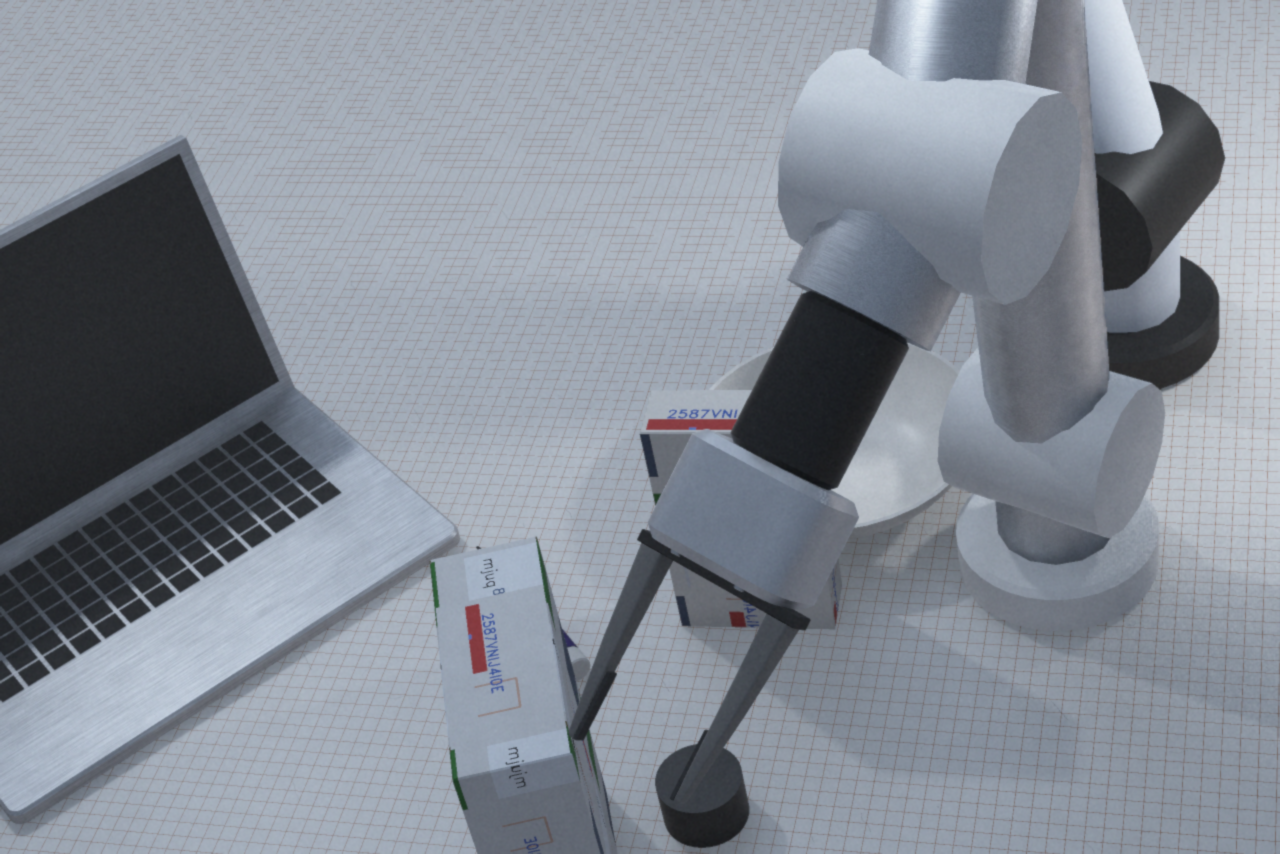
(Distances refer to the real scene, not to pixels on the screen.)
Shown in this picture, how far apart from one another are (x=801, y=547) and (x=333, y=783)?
1.605 ft

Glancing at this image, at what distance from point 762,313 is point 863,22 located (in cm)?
39.5

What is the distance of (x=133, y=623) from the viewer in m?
1.445

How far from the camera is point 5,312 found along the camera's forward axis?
1.466 meters

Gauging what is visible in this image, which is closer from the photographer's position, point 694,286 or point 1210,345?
point 1210,345

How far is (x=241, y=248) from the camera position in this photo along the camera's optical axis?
177.4 centimetres

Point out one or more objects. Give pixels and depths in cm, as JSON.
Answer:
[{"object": "laptop", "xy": [161, 482], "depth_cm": 154.8}, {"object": "cap", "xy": [709, 803], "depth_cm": 122.7}]

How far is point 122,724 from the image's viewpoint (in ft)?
4.517

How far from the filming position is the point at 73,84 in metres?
2.021

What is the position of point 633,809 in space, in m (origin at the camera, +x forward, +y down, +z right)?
(1.274, 0.222, -0.004)

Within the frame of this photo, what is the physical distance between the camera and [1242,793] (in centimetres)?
121.2

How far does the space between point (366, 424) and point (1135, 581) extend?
57.0 centimetres

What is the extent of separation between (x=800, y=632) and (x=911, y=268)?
46.2cm

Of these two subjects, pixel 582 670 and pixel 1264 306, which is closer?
pixel 582 670

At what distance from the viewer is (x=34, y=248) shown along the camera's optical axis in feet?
4.805

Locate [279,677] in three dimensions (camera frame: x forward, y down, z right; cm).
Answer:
(140.2, 16.0, -23.1)

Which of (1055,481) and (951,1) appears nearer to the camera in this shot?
(951,1)

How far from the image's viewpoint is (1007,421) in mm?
1253
